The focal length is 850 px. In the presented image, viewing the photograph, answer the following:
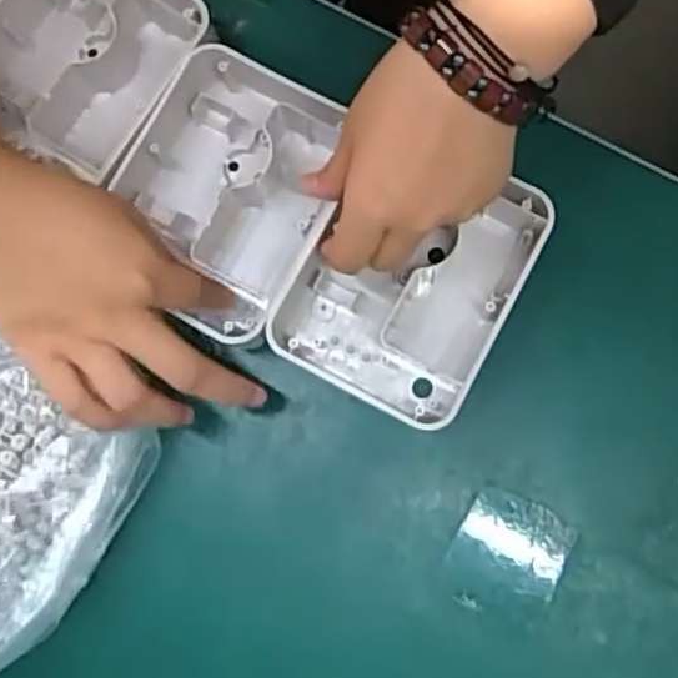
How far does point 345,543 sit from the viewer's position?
1.402 feet

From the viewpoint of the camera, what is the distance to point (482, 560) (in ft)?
1.373

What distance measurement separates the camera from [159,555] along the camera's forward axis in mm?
427

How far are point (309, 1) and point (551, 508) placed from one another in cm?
30.3

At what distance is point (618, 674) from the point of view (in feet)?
1.329

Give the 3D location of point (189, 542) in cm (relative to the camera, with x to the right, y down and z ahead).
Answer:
(-7.2, 9.9, 42.8)

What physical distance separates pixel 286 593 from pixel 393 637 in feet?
0.183

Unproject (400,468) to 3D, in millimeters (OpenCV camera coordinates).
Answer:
(31, 65, 431)

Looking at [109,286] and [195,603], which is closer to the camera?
[109,286]

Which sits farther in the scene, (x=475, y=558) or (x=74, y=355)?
(x=475, y=558)

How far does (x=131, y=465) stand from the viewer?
15.89 inches

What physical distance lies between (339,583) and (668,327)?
0.689 ft

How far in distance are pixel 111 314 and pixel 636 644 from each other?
0.943 ft

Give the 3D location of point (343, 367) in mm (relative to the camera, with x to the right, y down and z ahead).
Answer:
(3, 14, 434)

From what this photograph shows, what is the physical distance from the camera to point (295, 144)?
0.453m

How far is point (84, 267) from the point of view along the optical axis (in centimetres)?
35.1

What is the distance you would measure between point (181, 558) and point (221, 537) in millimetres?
21

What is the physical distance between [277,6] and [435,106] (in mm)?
191

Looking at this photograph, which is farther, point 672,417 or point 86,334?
point 672,417

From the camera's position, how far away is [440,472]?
0.428m

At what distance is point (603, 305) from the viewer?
428 millimetres
